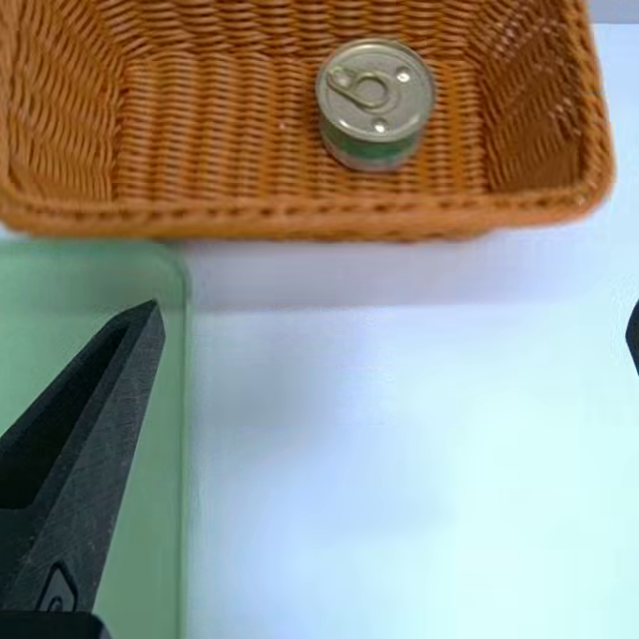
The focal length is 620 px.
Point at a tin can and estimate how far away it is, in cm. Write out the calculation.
Position in the image: (375, 89)
Edges: (375, 39), (375, 170)
Size in pixels = 170 − 39 = 131 px
Physical size ≈ 7.6 cm
Depth = focal length × physical size ÷ size in pixels = 620 × 7.6 ÷ 131 = 36.0 cm
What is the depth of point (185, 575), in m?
0.307
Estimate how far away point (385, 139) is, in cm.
34.5
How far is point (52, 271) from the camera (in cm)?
35.0
